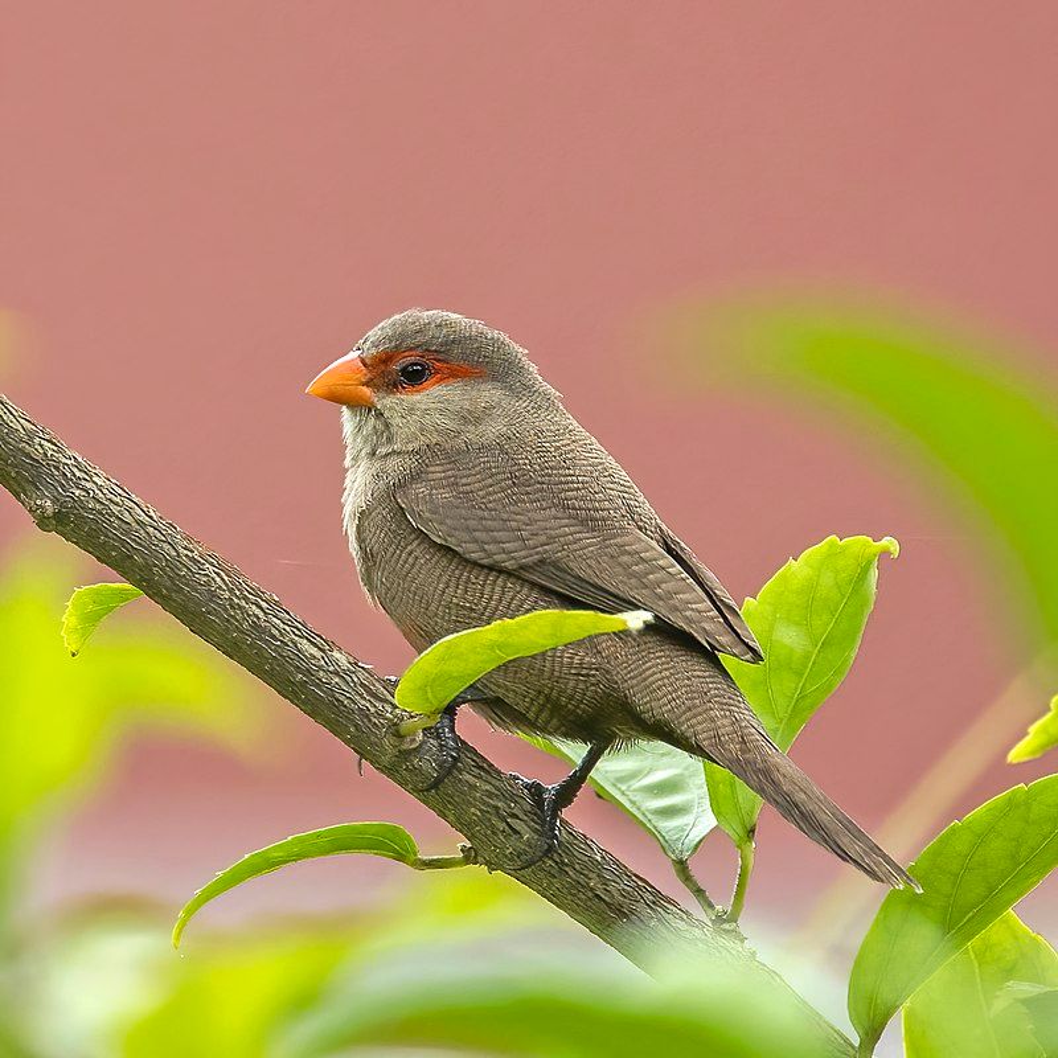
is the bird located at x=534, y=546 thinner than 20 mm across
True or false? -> false
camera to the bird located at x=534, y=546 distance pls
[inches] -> 11.2
